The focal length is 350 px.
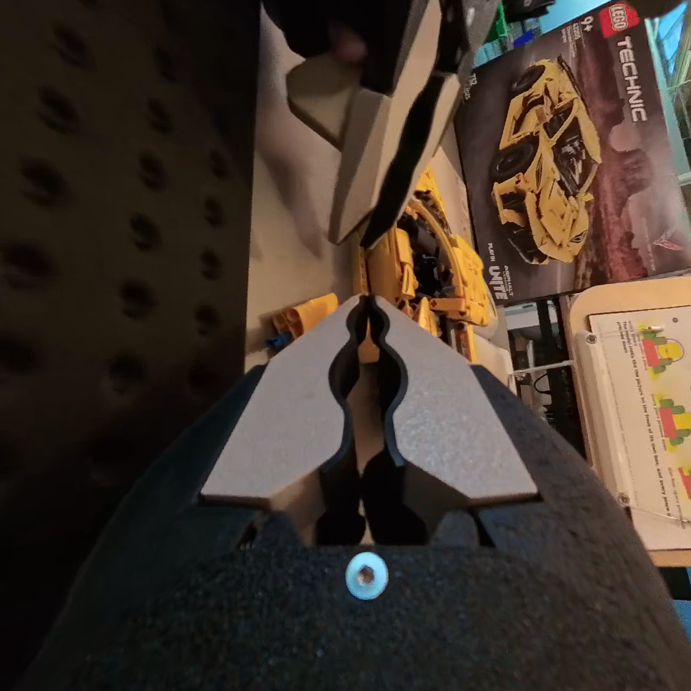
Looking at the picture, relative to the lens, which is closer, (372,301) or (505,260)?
(372,301)

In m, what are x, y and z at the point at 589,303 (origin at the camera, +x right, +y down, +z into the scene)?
(0.333, -0.060, 0.442)

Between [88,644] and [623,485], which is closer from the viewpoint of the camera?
[88,644]

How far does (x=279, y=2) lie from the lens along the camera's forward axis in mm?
163

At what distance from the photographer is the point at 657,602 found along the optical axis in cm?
4.8

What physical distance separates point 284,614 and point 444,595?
0.02 m

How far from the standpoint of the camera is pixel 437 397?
8.4 cm

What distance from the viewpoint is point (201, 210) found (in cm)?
12.8

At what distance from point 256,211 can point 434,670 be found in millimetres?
182

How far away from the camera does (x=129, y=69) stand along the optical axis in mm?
110

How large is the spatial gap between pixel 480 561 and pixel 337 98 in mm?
172

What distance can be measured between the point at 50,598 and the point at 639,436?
0.53 m

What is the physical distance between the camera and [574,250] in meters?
0.47

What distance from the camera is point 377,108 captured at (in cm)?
13.5

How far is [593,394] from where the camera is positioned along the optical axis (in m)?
0.41

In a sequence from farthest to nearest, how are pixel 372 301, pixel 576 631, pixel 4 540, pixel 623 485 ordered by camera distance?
pixel 623 485 → pixel 372 301 → pixel 4 540 → pixel 576 631

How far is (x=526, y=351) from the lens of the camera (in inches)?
148.78

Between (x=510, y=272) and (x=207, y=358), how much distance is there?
0.52m

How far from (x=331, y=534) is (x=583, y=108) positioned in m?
0.62

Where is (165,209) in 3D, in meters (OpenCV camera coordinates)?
(-0.057, -0.044, 0.116)

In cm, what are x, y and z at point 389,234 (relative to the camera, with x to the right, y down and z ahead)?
(3.0, -7.4, 22.4)

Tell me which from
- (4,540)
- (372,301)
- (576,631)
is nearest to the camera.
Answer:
(576,631)
